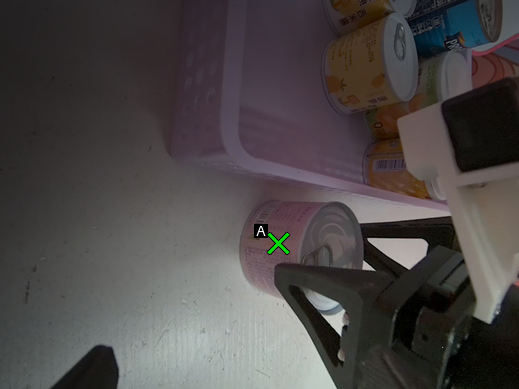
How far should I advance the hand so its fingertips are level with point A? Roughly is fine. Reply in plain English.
The gripper's remaining advance to be level with point A is 4 in.

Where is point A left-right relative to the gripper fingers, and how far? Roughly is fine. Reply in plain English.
To be in line with point A, the fingertips should slide 1 in right.

